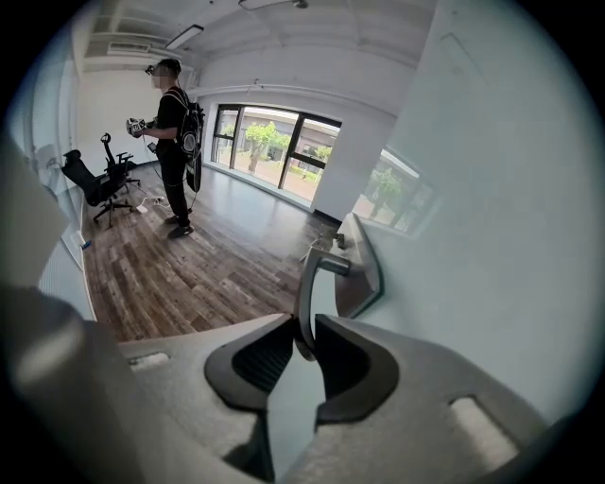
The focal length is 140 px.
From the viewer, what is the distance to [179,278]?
3.310ft

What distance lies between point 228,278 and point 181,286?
42.5cm

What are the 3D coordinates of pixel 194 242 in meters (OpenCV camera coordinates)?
(-1.213, 0.005, 1.350)

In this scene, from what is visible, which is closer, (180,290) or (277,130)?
(180,290)

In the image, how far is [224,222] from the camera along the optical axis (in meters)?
1.745

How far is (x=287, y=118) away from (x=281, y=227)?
226.6 centimetres

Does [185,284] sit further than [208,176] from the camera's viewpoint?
No

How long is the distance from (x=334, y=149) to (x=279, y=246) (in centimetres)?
188.8

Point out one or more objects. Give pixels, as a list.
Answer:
- lever [309, 279]

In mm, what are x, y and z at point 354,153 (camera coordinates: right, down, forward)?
(817, -1468, 2093)

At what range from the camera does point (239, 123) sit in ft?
8.686

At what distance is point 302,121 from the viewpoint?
89.63 inches

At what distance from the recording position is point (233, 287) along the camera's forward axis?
3.797ft

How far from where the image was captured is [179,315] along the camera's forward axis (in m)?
0.806

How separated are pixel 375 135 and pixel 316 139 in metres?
1.081

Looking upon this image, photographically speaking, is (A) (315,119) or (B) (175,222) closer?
(B) (175,222)

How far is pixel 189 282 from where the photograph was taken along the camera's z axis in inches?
40.50

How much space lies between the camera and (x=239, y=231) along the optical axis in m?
1.715
